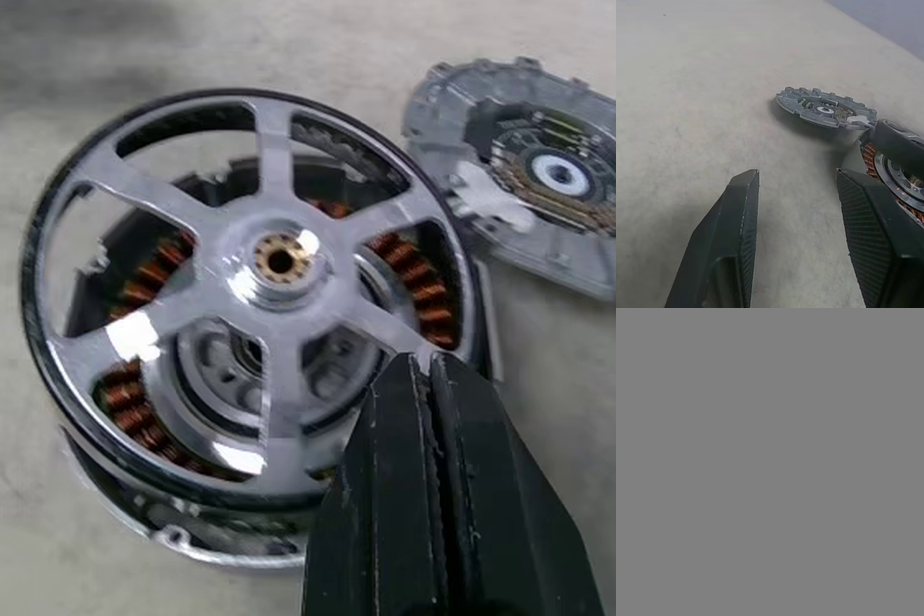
Find the distance between the lid at (569,196) and the camera. 0.160 meters
What's the depth of the motor housing at (193,537) in this frame? 0.120 meters
Which of point (272,98) and point (590,269) is the camera farther from? point (590,269)
Estimate how far from the lens the shiny spoked rotor at (271,253) is. 0.107 meters
